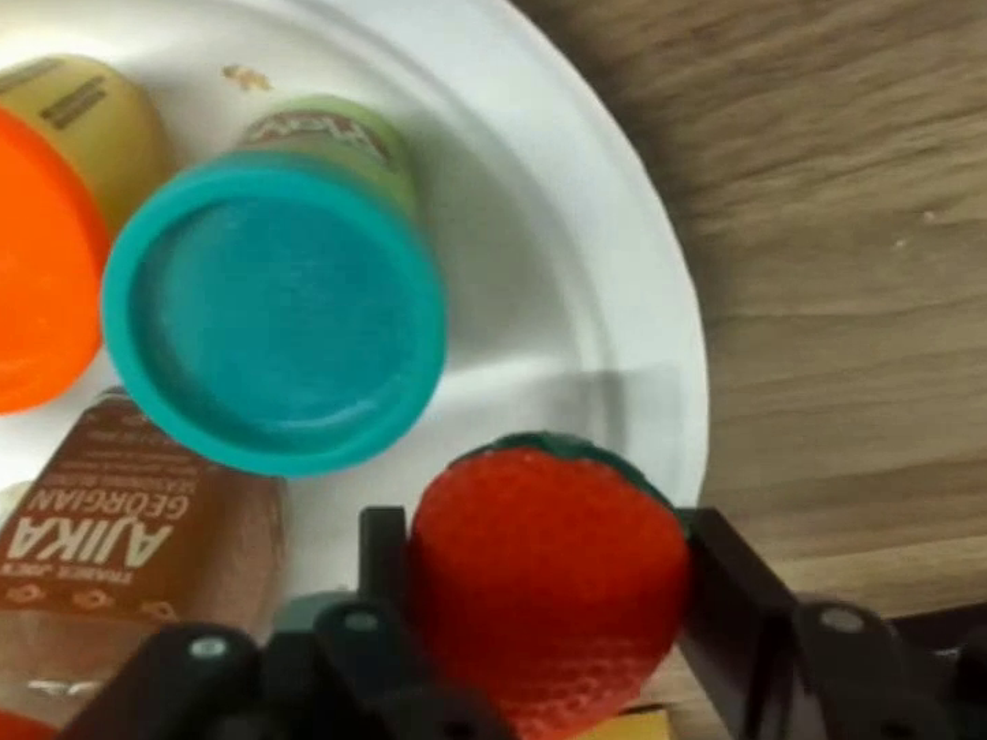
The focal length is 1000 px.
Is the teal-lidded cup slimmer than 0.03 m? Yes or no?
Answer:
No.
If the robot picked up the white plate near <352, 14> and carried it over to the teal-lidded cup, would it move up or down in the image?
Answer:
down
Which way, right or left, should the teal-lidded cup be shifted to be centred horizontally in the image?
Answer:
right
